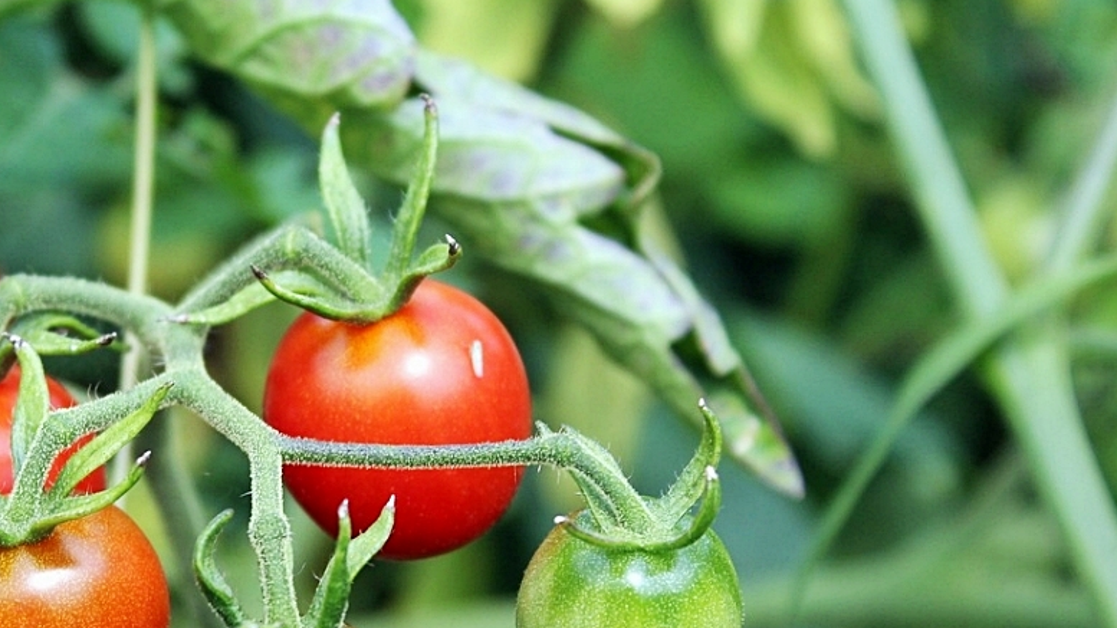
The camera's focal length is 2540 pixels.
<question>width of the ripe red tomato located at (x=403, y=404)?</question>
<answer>1.1 in</answer>
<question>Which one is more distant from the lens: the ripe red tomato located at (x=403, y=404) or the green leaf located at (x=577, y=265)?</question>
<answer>the green leaf</answer>
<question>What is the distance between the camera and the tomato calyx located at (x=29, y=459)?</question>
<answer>9.5 in</answer>
